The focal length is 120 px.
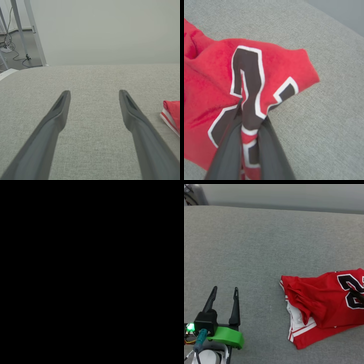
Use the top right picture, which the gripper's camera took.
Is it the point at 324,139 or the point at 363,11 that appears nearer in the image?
the point at 324,139

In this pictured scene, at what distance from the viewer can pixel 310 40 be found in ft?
0.733

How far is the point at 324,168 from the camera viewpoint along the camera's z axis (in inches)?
6.34

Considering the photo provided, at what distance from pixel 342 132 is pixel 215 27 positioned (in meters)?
0.247

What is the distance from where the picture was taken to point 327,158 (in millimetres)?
165

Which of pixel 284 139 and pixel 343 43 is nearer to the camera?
pixel 284 139

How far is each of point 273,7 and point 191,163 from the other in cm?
28.9

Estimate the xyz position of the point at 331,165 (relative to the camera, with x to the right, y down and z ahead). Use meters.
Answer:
(0.068, 0.091, 0.164)

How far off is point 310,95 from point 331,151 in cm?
7.4

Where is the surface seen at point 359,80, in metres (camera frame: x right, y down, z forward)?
(0.127, -0.014, 0.217)

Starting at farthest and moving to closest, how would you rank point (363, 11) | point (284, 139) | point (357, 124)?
point (363, 11)
point (357, 124)
point (284, 139)

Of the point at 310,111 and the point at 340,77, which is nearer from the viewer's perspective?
the point at 310,111

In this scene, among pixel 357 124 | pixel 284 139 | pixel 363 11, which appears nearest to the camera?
pixel 284 139

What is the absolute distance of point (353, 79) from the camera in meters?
0.215

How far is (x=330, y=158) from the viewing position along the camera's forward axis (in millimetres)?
166

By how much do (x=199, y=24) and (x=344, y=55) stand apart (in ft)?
0.821

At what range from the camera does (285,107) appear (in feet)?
0.563

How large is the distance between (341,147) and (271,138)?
144 mm

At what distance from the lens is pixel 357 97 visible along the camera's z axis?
205 millimetres

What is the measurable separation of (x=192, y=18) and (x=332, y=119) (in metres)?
0.276

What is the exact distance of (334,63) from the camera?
0.711 feet

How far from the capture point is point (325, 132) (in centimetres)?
17.5

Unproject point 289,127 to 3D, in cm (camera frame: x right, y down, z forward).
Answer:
(1.9, 4.8, 16.5)
